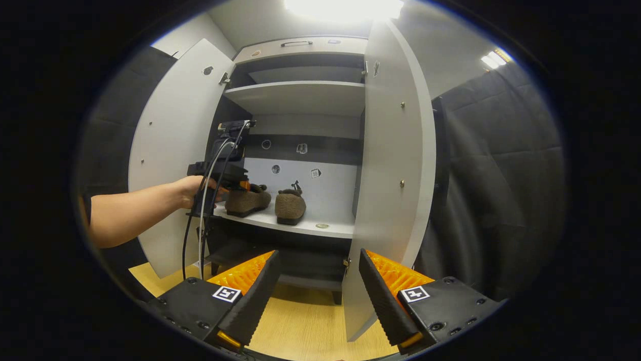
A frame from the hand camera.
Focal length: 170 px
Operator: What's the camera depth reading for the spot at pixel <356, 104>?
(1) 1.09m
(2) 0.51m
Robot: 2
Operator: farther from camera: the shoe cabinet at <299, 100> than the spot at pixel <396, 156>?
(1) No
(2) Yes
Robot: 2
Operator: Tell me how far into the scene the spot at pixel <383, 102> sits, measured from the camera.
(1) 0.22m
(2) 0.13m
Robot: 1
Operator: How far does the spot at pixel <406, 286> lie from the point of view of this shot?
(1) 0.02m
(2) 0.07m
(3) 0.15m
(4) 0.03m
Robot: 2
Operator: Of the two, the spot at pixel <406, 276> and the spot at pixel <220, 269>, which is closest to the camera?
(1) the spot at pixel <220, 269>
(2) the spot at pixel <406, 276>
Robot: 2
Operator: Find the distance between the spot at pixel <414, 128> and the camera.
(1) 0.12m
(2) 0.21m
Robot: 1
